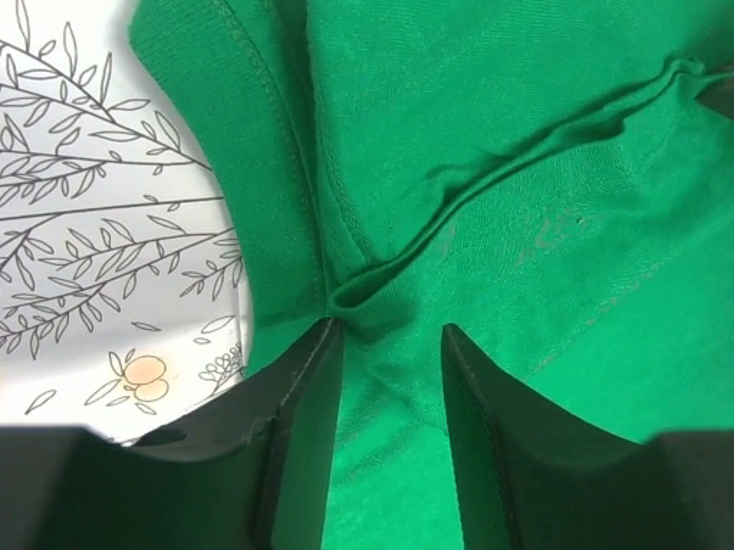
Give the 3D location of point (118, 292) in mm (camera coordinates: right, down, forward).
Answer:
(-59, 4, 136)

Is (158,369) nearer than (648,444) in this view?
No

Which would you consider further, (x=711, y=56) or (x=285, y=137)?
(x=711, y=56)

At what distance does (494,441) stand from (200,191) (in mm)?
89

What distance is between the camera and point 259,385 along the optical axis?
9.8 centimetres

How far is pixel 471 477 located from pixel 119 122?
9.8 centimetres

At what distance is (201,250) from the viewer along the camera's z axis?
0.461 ft

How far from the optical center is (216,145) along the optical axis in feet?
0.405

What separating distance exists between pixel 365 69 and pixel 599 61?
0.081m

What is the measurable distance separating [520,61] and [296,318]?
91mm

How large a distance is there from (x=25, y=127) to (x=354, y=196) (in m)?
0.068

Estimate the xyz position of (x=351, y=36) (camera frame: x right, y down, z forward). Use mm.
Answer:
(-3, -47, 110)

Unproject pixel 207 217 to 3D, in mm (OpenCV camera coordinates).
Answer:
(-38, -14, 137)

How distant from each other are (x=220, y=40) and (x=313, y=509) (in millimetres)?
97

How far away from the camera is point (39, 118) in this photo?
11.0 centimetres

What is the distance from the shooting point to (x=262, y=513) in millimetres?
75

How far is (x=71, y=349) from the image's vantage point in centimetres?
13.8

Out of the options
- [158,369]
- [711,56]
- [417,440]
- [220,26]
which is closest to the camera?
[220,26]

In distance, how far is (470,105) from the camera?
5.60 inches

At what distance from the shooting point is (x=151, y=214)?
13.0 cm

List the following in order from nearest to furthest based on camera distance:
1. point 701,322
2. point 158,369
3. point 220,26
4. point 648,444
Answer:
point 648,444 < point 220,26 < point 158,369 < point 701,322

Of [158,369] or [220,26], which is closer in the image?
[220,26]

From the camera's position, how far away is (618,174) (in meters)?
0.178
